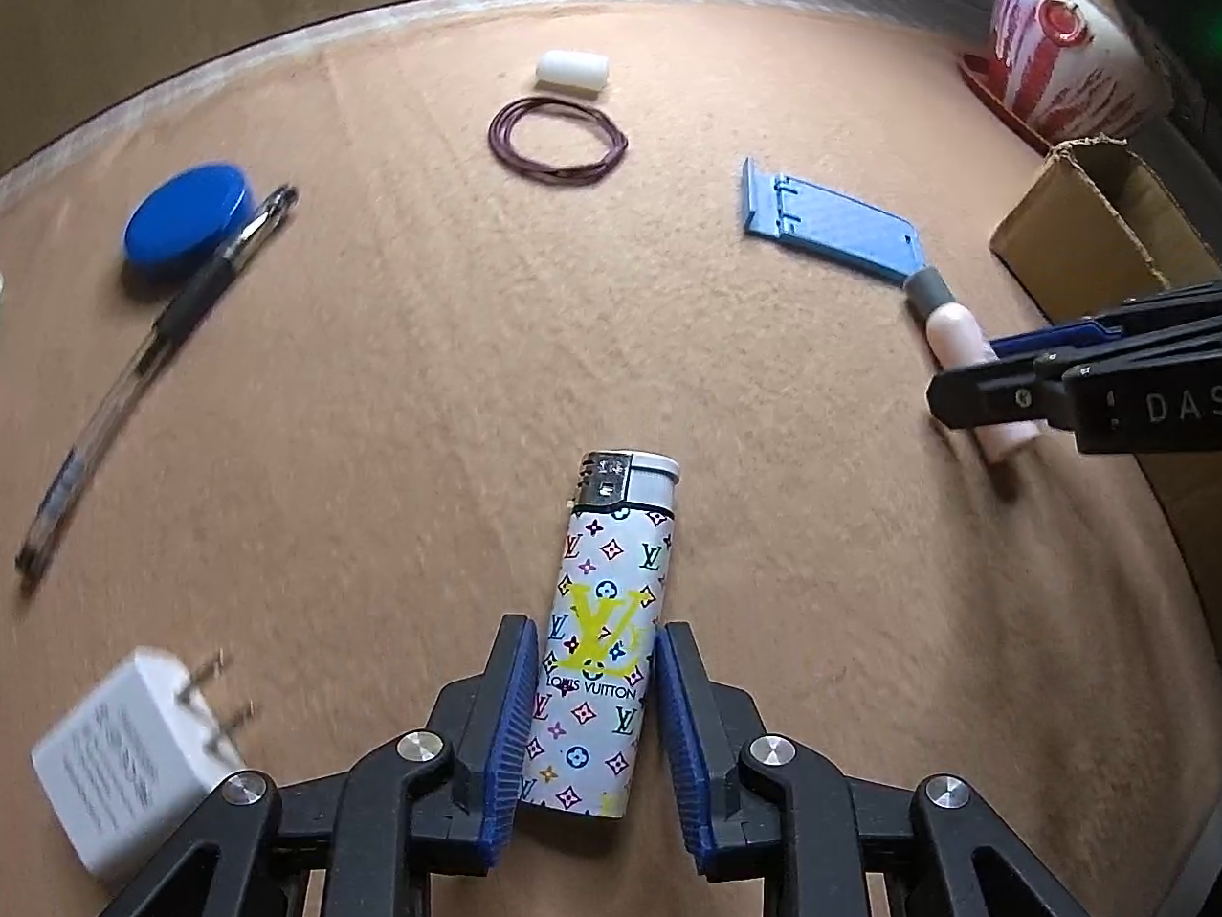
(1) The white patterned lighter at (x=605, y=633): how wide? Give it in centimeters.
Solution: 2.2 centimeters
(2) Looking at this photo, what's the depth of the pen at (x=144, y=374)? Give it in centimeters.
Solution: 13.5 centimeters
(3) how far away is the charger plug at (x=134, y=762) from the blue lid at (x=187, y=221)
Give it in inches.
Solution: 6.3 inches
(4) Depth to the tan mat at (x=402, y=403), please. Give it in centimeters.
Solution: 14.4 centimeters
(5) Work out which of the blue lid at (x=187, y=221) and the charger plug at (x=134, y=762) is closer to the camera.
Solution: the charger plug
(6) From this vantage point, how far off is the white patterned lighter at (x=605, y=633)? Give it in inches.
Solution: 4.6 inches
